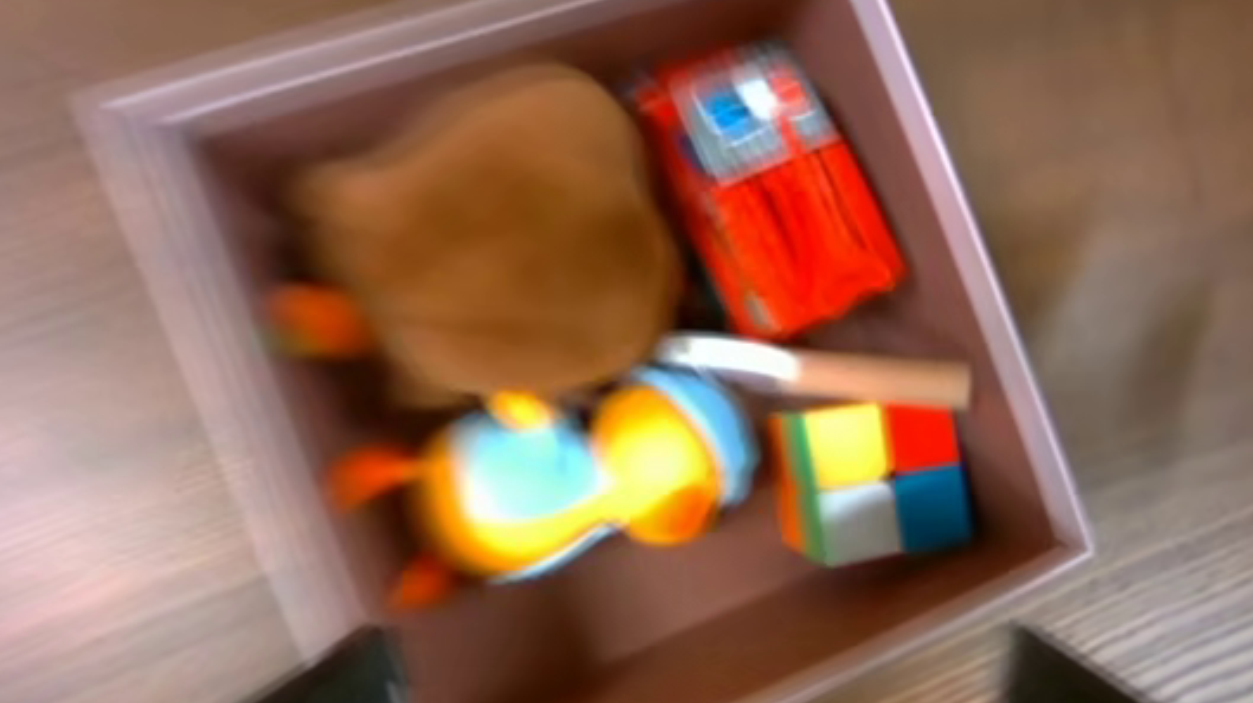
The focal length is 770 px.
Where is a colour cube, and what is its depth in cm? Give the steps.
Position in the image: (872, 462)
Edge pixels: (860, 405), (881, 555)
Span in pixels = sqrt((881 - 860)**2 + (555 - 405)**2) = 151 px
Physical span ~ 4.8 cm
Depth = focal length * physical span / span in pixels = 770 * 4.8 / 151 = 24.5 cm
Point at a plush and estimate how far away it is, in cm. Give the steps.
Position in the image: (493, 244)
Edge pixels: (420, 115), (512, 389)
Span in pixels = sqrt((512 - 420)**2 + (389 - 115)**2) = 289 px
Physical span ~ 7.7 cm
Depth = focal length * physical span / span in pixels = 770 * 7.7 / 289 = 20.5 cm
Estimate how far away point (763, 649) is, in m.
0.23
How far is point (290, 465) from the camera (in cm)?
18.5
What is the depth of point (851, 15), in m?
0.21
